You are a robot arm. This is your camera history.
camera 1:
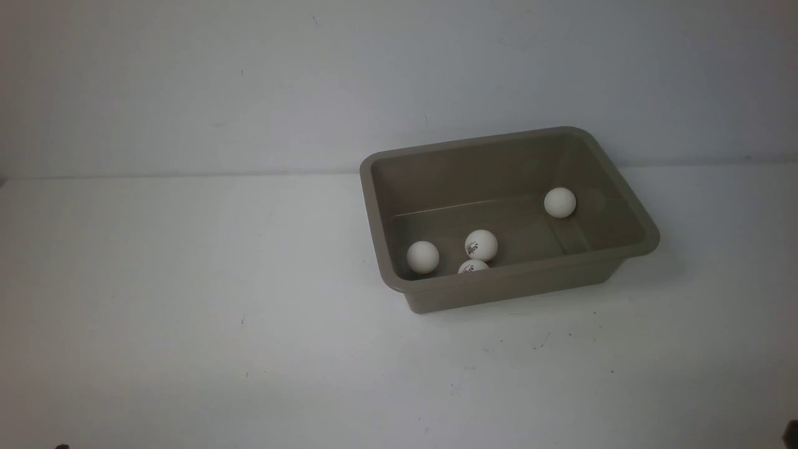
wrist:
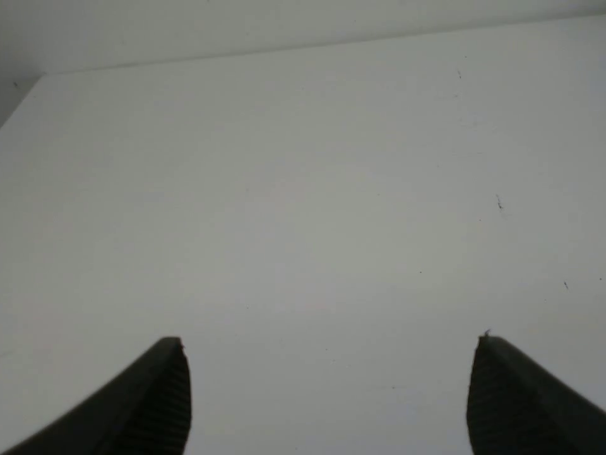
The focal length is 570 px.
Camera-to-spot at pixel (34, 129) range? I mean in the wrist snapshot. roughly 20.1in
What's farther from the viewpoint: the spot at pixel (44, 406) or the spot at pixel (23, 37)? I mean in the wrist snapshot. the spot at pixel (23, 37)
